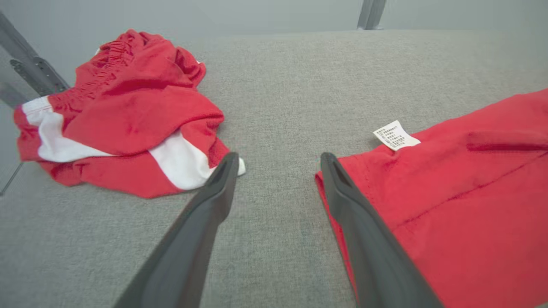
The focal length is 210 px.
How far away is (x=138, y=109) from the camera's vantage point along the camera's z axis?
0.655ft

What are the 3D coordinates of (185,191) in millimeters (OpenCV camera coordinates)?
(-73, 37, 173)

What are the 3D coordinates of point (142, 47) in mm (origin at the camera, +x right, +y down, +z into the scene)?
(-165, -126, 259)

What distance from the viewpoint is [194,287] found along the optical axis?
6.3 centimetres

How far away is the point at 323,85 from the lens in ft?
0.805

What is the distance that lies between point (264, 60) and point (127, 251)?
0.256 m

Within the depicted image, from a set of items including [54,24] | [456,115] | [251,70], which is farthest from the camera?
[54,24]

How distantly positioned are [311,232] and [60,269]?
0.614 feet

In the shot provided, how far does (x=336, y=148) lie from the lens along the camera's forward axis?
0.192 meters

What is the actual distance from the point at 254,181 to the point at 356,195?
0.359 feet

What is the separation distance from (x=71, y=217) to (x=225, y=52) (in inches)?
10.35

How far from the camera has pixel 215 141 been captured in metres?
0.196

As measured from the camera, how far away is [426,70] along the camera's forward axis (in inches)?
10.21

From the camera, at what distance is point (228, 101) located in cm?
23.5

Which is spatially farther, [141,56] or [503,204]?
[141,56]

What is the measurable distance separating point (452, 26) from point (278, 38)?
0.692 meters

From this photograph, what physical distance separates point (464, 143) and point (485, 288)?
10.8 centimetres

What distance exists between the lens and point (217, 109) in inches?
7.73

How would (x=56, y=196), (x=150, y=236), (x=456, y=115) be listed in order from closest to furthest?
1. (x=150, y=236)
2. (x=56, y=196)
3. (x=456, y=115)

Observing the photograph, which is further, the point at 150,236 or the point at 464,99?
the point at 464,99

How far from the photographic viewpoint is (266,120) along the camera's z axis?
0.215m

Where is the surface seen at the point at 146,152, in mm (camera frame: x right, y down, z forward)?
(-117, 5, 190)
